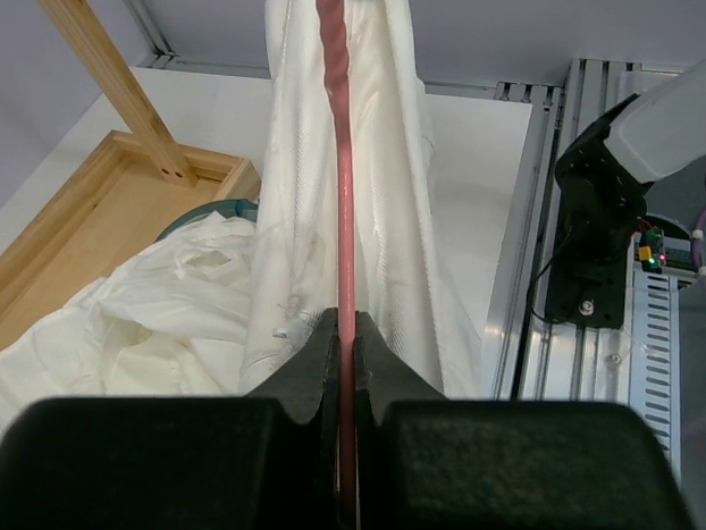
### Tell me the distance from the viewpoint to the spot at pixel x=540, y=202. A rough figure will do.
approximately 53 centimeters

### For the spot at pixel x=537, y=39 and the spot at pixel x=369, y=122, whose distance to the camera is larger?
the spot at pixel x=537, y=39

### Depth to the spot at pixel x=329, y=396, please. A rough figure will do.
approximately 8 centimeters

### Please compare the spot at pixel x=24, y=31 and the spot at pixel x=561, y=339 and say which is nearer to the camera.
the spot at pixel x=561, y=339

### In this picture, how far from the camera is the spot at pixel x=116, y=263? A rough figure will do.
approximately 56 centimeters

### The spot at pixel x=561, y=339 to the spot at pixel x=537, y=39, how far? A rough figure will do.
approximately 44 centimeters

